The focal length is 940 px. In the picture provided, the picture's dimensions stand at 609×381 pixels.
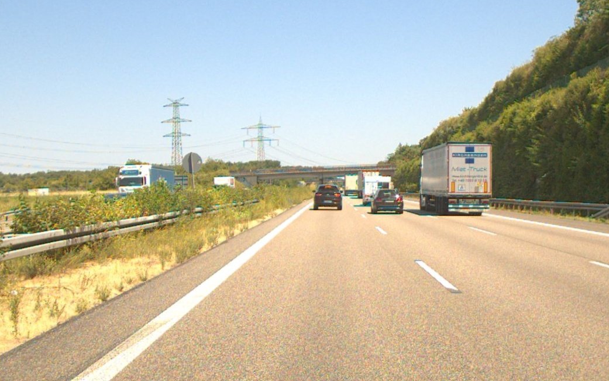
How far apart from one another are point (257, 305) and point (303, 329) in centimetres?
215

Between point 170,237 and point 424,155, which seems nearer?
point 170,237

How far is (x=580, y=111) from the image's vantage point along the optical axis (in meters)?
62.5

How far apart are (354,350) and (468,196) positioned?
146ft

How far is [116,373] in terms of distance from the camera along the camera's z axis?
26.0 ft

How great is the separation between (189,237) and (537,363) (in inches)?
636

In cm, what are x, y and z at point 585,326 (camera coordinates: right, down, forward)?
(313, 144, 1039)

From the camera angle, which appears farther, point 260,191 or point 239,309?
point 260,191

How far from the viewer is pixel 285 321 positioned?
10978mm

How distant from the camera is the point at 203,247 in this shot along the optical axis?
75.5 feet

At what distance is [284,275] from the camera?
16723 millimetres

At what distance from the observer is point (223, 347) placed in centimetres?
910

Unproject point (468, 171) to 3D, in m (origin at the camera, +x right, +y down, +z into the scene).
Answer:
(9.16, -1.03, 52.49)

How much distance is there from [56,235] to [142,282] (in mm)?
1737

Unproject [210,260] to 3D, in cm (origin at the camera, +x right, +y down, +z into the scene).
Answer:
(-194, 138, 1973)

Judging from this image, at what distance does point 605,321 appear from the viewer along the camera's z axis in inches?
430

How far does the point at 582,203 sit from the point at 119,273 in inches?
1506

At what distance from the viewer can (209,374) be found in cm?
788

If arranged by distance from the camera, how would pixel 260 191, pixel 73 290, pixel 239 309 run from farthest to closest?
1. pixel 260 191
2. pixel 73 290
3. pixel 239 309

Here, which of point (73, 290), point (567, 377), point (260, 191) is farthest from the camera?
point (260, 191)

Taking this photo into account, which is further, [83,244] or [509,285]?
[83,244]

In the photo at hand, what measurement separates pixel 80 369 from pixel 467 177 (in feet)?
150

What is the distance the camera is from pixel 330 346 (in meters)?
9.17
